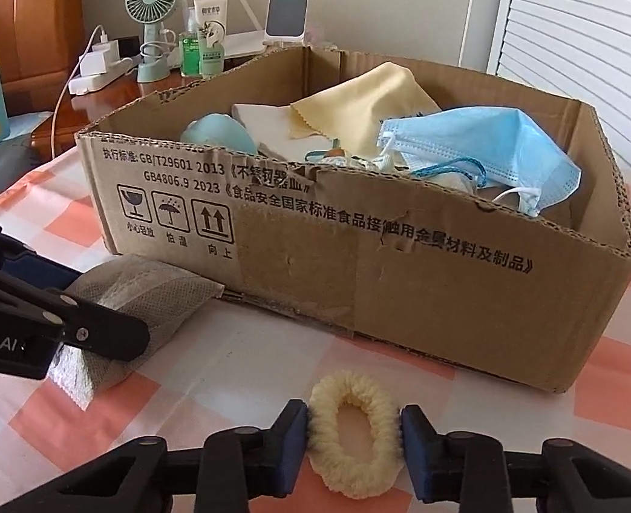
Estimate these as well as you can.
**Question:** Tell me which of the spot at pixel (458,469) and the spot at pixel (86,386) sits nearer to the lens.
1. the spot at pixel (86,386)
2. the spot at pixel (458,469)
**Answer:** 2.

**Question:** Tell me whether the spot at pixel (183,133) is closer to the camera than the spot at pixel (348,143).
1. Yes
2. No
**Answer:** 1.

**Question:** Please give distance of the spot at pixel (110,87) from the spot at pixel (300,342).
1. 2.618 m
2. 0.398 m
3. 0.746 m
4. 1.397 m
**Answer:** 3.

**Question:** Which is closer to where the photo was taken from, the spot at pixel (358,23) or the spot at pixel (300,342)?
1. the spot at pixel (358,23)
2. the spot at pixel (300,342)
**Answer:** 2.

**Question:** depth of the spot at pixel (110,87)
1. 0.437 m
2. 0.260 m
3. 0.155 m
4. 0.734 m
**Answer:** 4.

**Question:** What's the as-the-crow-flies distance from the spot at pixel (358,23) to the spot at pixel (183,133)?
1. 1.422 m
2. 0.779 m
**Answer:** 2.

